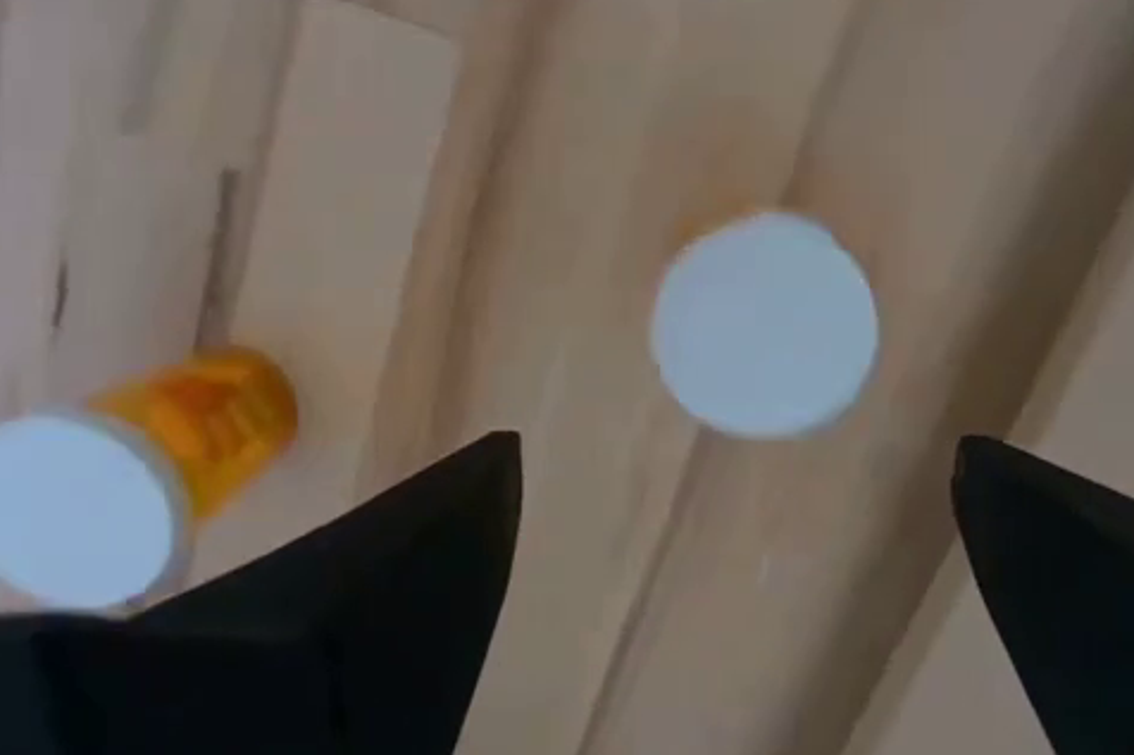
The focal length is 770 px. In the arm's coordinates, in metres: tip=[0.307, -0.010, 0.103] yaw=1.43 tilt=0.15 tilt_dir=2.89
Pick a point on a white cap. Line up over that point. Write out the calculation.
White cap: pixel (765, 322)
Going straight down, the gripper lands at: (730, 388)
Error right in the image ≈ 0.006 m
Error up in the image ≈ 0.014 m
Image right, in the arm's axes = (cos(yaw), sin(yaw)) = (cos(1.43), sin(1.43)) = (0.140, 0.990)
Image up, in the arm's axes = (-sin(yaw), cos(yaw)) = (-0.990, 0.140)
Move = error right × image right + error up × image up = 0.006 × (0.140, 0.990) + 0.014 × (-0.990, 0.140) = (-0.013, 0.008) m
Goal = tip + move = (0.307, -0.010) + (-0.013, 0.008) = (0.294, -0.002) m
Distance to move = √((-0.013)² + 0.008²) = 0.015 m
Lined up already (within 0.02 m)? 0.015 < 0.02, so yes
